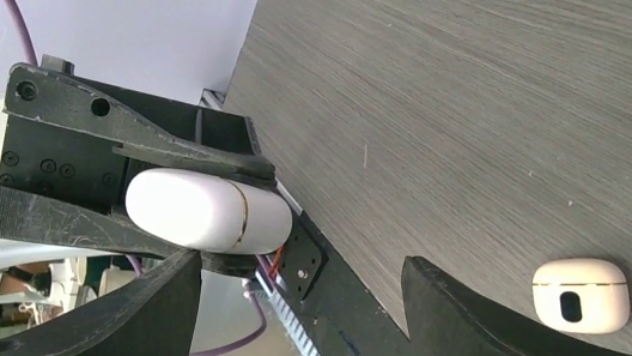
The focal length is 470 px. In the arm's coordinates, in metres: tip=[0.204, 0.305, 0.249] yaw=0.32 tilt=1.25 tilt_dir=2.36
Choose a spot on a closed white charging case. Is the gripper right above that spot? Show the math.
Closed white charging case: pixel (205, 211)
Going straight down, the gripper lands at: (587, 270)
Error right in the picture ≈ -0.004 m
Error up in the picture ≈ 0.015 m
Picture right, in the arm's axes = (cos(yaw), sin(yaw)) = (cos(0.32), sin(0.32)) = (0.949, 0.315)
Picture up, in the arm's axes = (-sin(yaw), cos(yaw)) = (-0.315, 0.949)
Move = error right × picture right + error up × picture up = -0.004 × (0.949, 0.315) + 0.015 × (-0.315, 0.949) = (-0.009, 0.013) m
Goal = tip + move = (0.204, 0.305) + (-0.009, 0.013) = (0.195, 0.318) m
Distance to move = √((-0.009)² + 0.013²) = 0.016 m
Lined up (within 0.02 m)? 0.016 < 0.02, so yes
